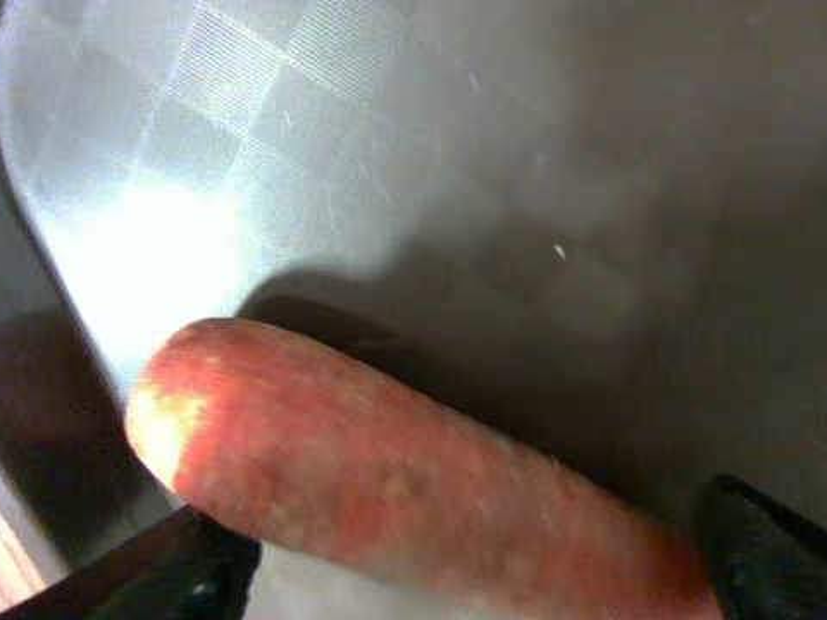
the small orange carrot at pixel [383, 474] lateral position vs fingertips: Left 11 millimeters
